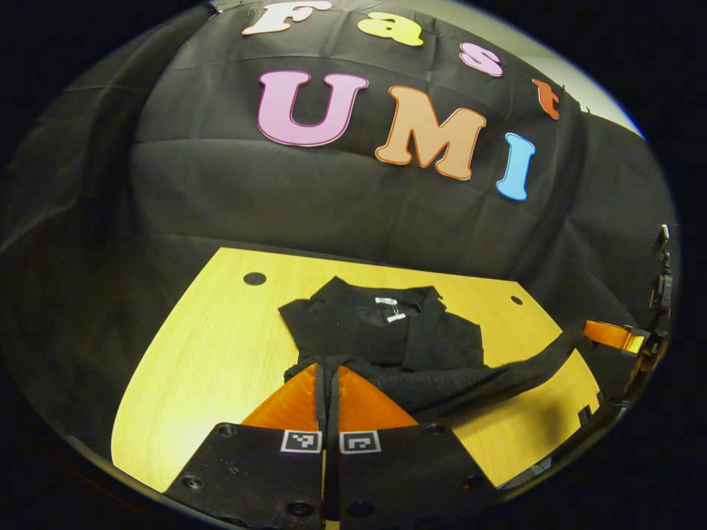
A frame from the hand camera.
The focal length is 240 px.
1. Compute the depth of the black collared garment at (x=375, y=331) in camera coordinates. Measure in centimetres.
39.1
2. what is distance of the surface at (x=260, y=235) to the camera
Measure in centimetres.
70.9
3. Which is more close to camera, the yellow wooden table at (x=205, y=368) or the surface at (x=255, y=428)?
surface at (x=255, y=428)
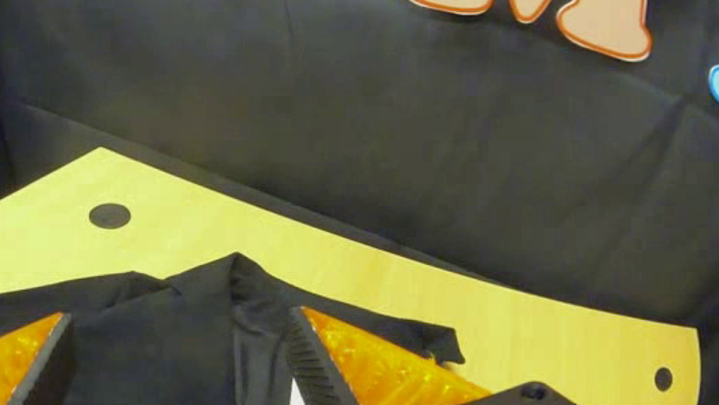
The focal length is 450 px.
4. Compute the depth of the surface at (x=32, y=195) in camera coordinates. Measure in centimetres.
49.4
5. what is distance of the surface at (x=409, y=271) to the camera
Measure in centimetres.
58.2
6. Which is more close to camera, the surface at (x=29, y=198) or the surface at (x=111, y=372)?
surface at (x=111, y=372)
